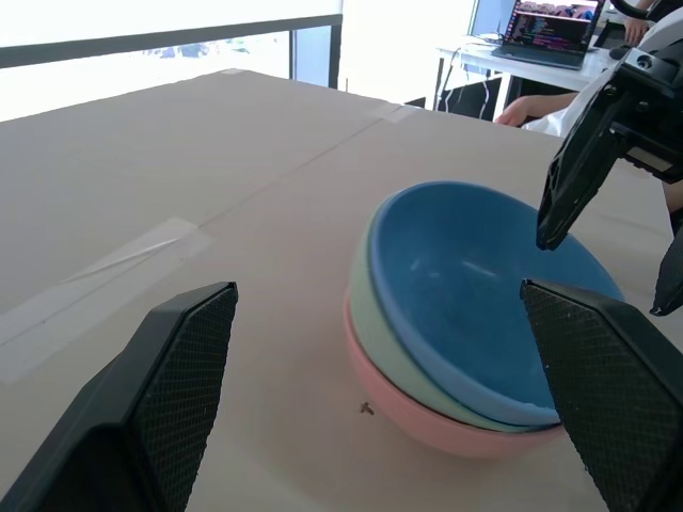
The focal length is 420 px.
Of the spot at (637, 331) and the spot at (665, 157), the more distant from the viewpoint is the spot at (665, 157).
The distance separating the spot at (590, 317) and the spot at (556, 333) is roughly 14 millimetres.
Measured in 3D, the distance from the spot at (44, 324) to the spot at (407, 408) is 249 millimetres.
The Euclidean distance from the spot at (637, 331) to the spot at (250, 237) measures 333 millimetres.
